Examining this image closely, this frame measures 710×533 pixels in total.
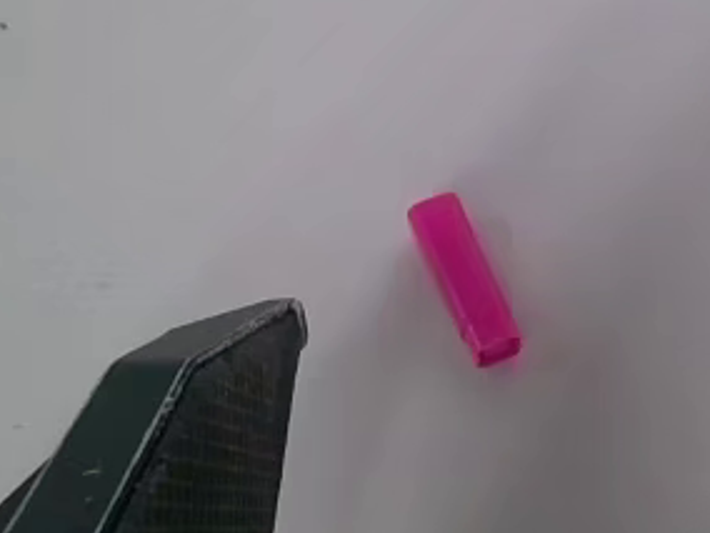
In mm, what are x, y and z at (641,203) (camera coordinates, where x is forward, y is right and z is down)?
(179, 53, -12)

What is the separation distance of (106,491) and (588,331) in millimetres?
114

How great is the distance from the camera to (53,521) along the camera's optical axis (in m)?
0.065

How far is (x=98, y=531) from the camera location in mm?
63

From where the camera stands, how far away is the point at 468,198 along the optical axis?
0.182 m

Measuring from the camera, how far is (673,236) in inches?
6.87

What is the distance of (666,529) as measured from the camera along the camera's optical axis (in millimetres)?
145

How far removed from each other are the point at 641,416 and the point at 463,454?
3.0 centimetres

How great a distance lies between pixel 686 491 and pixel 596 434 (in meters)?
0.017

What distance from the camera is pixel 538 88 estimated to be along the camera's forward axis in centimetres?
19.2

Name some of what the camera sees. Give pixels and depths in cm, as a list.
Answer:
- cap [466, 279]: 16.1 cm

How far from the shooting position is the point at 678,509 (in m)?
0.147

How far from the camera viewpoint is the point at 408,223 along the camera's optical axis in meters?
0.181

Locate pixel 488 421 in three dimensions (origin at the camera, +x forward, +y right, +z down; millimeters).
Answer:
(158, 22, 25)
